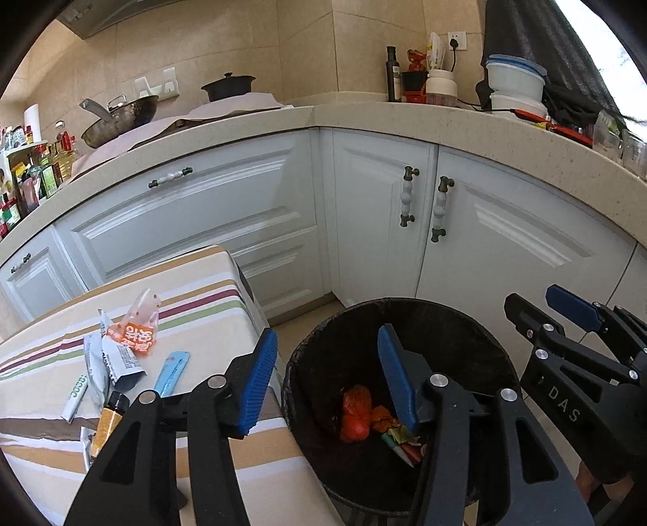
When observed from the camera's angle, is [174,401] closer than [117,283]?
Yes

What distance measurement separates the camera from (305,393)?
10.75 inches

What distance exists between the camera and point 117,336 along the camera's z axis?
174mm

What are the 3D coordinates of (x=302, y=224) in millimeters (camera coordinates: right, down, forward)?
(-79, -149, 774)

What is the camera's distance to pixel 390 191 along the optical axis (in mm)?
486

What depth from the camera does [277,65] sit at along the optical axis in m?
0.860

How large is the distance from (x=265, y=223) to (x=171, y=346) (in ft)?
1.822

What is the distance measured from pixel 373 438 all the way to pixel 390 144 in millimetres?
526

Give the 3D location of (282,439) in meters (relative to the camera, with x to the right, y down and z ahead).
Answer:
(-0.029, 0.111, 0.135)

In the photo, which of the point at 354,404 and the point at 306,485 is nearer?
the point at 306,485

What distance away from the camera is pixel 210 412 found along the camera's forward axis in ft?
0.196

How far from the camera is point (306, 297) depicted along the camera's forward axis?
37.76 inches

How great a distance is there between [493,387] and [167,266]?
48.0 cm

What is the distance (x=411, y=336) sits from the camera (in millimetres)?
339

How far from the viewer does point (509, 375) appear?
0.719ft

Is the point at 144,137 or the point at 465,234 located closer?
the point at 465,234

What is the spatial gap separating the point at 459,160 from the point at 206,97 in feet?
3.505

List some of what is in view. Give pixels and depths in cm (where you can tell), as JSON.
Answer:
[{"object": "small brown bottle", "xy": [107, 421]}, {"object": "blue stick", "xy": [172, 366], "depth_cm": 17.2}, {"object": "striped table", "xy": [201, 278], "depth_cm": 28.1}, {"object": "black bin", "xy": [481, 340], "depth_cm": 27.2}, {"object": "red bag", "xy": [356, 412], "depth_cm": 34.3}]
